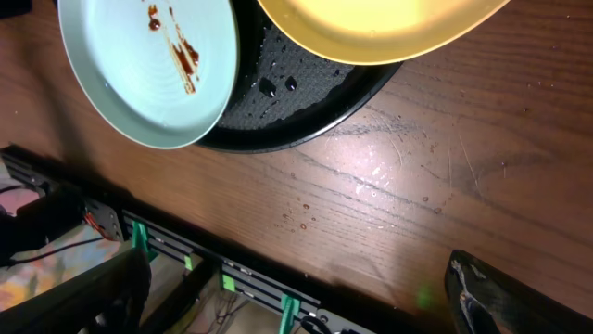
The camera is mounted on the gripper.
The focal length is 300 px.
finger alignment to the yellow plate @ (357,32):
Right: 4 centimeters; up: 7 centimeters
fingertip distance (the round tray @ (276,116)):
18 centimeters
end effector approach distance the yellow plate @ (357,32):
13 centimeters
